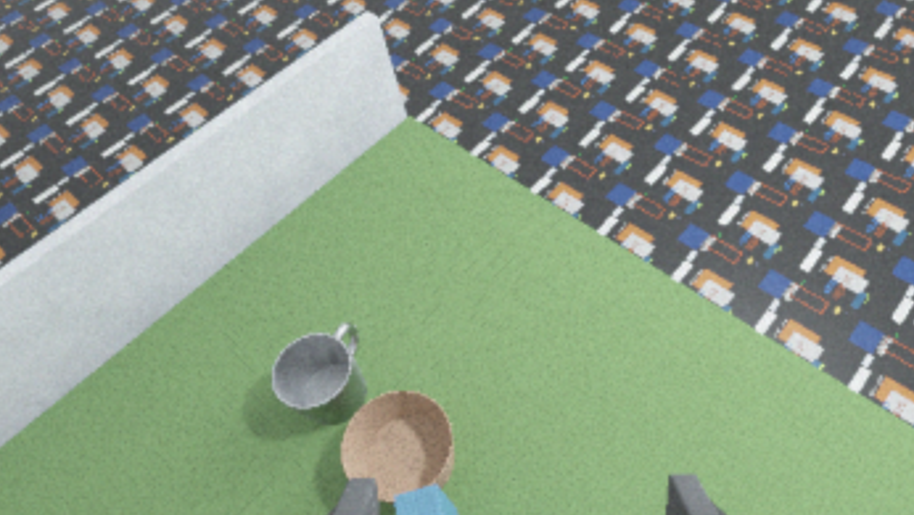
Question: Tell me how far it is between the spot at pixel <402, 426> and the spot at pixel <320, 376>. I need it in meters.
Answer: 0.113 meters

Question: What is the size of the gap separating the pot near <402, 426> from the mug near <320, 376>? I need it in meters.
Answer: 0.022 meters

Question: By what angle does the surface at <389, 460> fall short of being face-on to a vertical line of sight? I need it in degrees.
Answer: 0°

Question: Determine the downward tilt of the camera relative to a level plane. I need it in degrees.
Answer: 55°

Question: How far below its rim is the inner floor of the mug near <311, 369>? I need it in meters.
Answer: 0.066 meters

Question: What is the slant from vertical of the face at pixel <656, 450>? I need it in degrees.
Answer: 90°

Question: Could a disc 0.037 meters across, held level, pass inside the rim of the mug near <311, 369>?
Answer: yes

